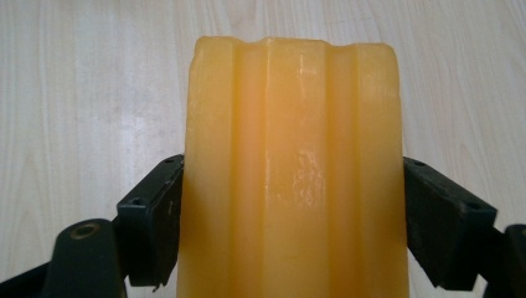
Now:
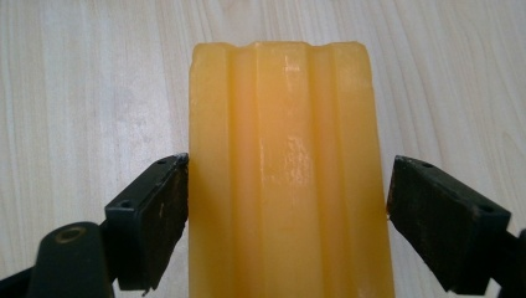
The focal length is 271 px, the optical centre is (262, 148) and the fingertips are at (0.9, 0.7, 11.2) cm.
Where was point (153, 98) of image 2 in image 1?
[168, 98]
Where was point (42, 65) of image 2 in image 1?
[74, 65]
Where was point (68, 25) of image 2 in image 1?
[98, 31]
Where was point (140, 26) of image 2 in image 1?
[160, 36]
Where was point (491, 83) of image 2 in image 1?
[454, 102]
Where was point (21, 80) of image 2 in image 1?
[56, 77]
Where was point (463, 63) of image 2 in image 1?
[432, 83]
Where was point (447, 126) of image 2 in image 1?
[415, 135]
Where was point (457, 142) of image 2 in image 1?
[422, 150]
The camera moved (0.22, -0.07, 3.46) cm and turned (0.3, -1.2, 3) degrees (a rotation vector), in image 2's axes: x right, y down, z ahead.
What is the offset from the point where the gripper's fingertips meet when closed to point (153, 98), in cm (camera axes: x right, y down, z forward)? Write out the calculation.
Same point in image 1: (168, 98)
Lens distortion: small
Corrected for the turn = (168, 98) rotated by (-0.3, 1.2, -3) degrees = (172, 105)
Shift in x = 172 - 153 = 19 px
Pixels from centre = 172 - 262 = -90 px
Depth = (focal length × move right - pixels from centre × move ahead) / shift = (271 × 0.22 - (-90) × 3.46) / 19 = (59.62 - (-311.4)) / 19 = 371.02 / 19 = 19.5 cm
Right of the camera = (x - centre x) × depth / focal length = (153 - 262) × 19.5 / 271 = -7.8 cm
Down from the camera = (y - centre y) × depth / focal length = (98 - 148) × 19.5 / 271 = -3.6 cm
Offset = (right, down, depth) - fingertips = (-7.8, -3.6, 19.5) - (0.9, 0.7, 11.2) = (-8.7, -4.3, 8.3) cm
Between the fingers? no
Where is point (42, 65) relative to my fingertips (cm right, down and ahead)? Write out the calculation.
Same point in image 1: (74, 65)
Lens distortion: small
Corrected for the turn = (74, 65) rotated by (-0.3, 1.2, -3) degrees = (79, 77)
Shift in x = 79 - 42 = 37 px
Pixels from centre = 79 - 262 = -183 px
Depth = (focal length × move right - pixels from centre × move ahead) / shift = (271 × 0.22 - (-183) × 3.46) / 37 = (59.62 - (-633.18)) / 37 = 692.8 / 37 = 18.7 cm
Right of the camera ≈ -15.4 cm
Down from the camera ≈ -5.8 cm
Offset = (right, down, depth) - fingertips = (-15.4, -5.8, 18.7) - (0.9, 0.7, 11.2) = (-16.3, -6.5, 7.5) cm
Between the fingers? no
